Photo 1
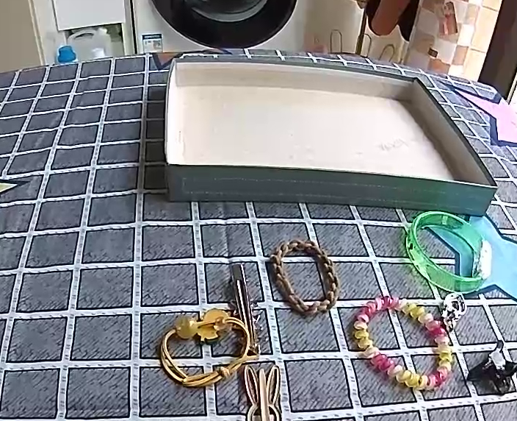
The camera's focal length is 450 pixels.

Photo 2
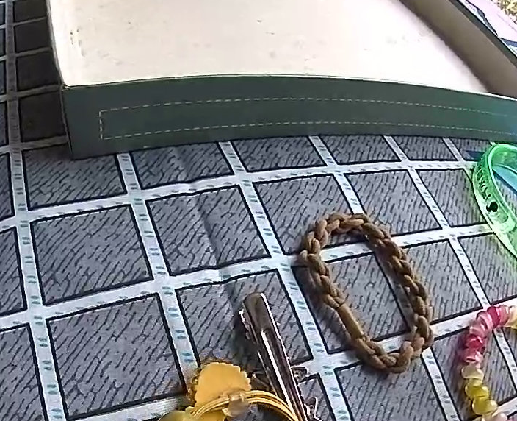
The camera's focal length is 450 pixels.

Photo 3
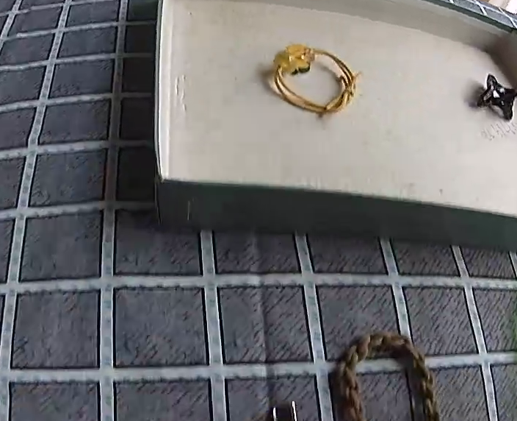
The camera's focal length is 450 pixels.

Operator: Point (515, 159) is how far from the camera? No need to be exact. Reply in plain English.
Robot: In this image, the depth of point (515, 159) is roughly 27 cm.
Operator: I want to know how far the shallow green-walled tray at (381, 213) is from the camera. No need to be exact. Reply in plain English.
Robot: The shallow green-walled tray at (381, 213) has a depth from the camera of 20 cm.
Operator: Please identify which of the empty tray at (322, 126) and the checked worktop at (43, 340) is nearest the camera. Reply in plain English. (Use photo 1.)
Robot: Depth-wise, of the empty tray at (322, 126) and the checked worktop at (43, 340), the nearer is the checked worktop.
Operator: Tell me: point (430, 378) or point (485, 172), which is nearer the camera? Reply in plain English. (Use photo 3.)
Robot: Of point (430, 378) and point (485, 172), the lower depth value goes to point (430, 378).
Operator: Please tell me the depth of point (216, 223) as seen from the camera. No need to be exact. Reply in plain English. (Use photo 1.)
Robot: From the lens, point (216, 223) is about 34 cm away.
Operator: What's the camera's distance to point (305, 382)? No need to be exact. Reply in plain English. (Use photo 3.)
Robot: Point (305, 382) has a depth from the camera of 17 cm.
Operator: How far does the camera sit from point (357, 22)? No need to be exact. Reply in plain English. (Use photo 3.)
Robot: Along the camera's viewing axis, point (357, 22) is 33 cm out.
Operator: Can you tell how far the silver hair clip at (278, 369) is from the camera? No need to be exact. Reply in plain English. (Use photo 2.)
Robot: Relative to the camera, the silver hair clip at (278, 369) sits at a depth of 13 cm.
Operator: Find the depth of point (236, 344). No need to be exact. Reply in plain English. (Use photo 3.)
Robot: Seen from the camera, point (236, 344) lies at a depth of 17 cm.
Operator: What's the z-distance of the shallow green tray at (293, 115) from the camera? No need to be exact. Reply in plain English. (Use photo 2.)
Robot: By my estimate, the shallow green tray at (293, 115) is 19 cm from the camera.
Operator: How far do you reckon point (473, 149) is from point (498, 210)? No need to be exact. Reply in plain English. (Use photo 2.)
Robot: A string stretched from point (473, 149) to point (498, 210) would measure 6 cm.
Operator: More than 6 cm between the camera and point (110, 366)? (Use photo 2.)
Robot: Yes.
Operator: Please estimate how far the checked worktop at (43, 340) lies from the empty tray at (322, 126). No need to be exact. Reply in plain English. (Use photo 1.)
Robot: Measured in 3D, the distance from the checked worktop at (43, 340) to the empty tray at (322, 126) is 33 cm.
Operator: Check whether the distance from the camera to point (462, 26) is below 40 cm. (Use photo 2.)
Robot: Yes.
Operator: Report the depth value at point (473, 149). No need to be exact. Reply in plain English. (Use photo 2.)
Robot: The distance between the lens and point (473, 149) is 24 cm.
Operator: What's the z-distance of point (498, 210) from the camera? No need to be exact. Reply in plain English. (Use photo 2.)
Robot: The depth of point (498, 210) is 20 cm.
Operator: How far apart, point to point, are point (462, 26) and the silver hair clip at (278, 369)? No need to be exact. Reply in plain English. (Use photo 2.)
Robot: Measured in 3D, the distance from point (462, 26) to the silver hair clip at (278, 369) is 32 cm.
